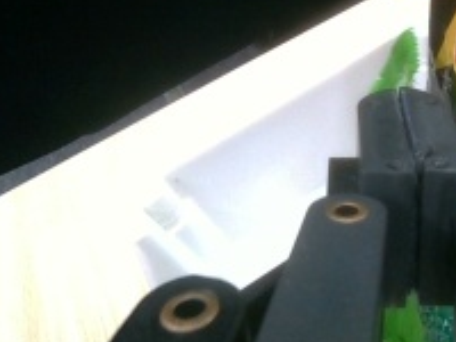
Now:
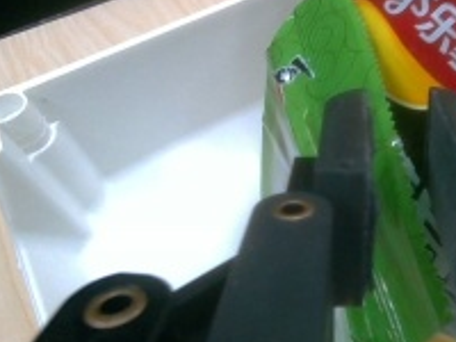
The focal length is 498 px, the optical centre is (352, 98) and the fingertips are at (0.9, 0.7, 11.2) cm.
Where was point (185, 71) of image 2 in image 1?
[298, 141]
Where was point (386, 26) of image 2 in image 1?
out of view
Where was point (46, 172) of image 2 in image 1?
[182, 246]
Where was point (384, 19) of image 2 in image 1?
out of view
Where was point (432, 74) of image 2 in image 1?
out of view
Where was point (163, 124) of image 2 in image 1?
[280, 192]
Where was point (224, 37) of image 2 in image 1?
[331, 107]
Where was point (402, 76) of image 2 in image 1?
out of view
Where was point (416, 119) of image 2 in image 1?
out of view
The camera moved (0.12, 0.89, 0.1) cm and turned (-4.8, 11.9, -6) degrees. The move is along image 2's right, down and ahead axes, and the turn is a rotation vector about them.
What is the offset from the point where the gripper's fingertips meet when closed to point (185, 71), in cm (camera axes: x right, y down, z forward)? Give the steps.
In image 1: (298, 141)
Lens distortion: small
With the camera's turn undone = (298, 141) rotated by (4.8, -11.9, 6) degrees = (188, 88)
Shift in y = 88 - 71 = 17 px
Pixels from centre = 88 - 98 = -10 px
Depth = (focal length * move down - pixels from centre * move ahead) / shift = (498 * 0.89 - (-10) * 0.1) / 17 = (443.22 - (-1)) / 17 = 444.22 / 17 = 26.1 cm
Right of the camera = (x - centre x) * depth / focal length = (185 - 352) * 26.1 / 498 = -8.8 cm
Down from the camera = (y - centre y) * depth / focal length = (71 - 98) * 26.1 / 498 = -1.4 cm
From the fingertips = (right, down, depth) - fingertips = (-8.8, -1.4, 26.1) - (0.9, 0.7, 11.2) = (-9.7, -2.1, 14.9) cm
Is that point where the fingertips would close? no
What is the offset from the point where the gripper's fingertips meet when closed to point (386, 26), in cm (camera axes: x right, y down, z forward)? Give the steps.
In image 1: out of view, so can't triangulate
Depth ~ 14.7 cm
Right of the camera = (x - centre x) * depth / focal length = (386 - 352) * 14.7 / 498 = 1.0 cm
Down from the camera = (y - centre y) * depth / focal length = (26 - 98) * 14.7 / 498 = -2.1 cm
From the fingertips = (right, down, depth) - fingertips = (1.0, -2.1, 14.7) - (0.9, 0.7, 11.2) = (0.1, -2.8, 3.5) cm
Is that point where the fingertips would close? no
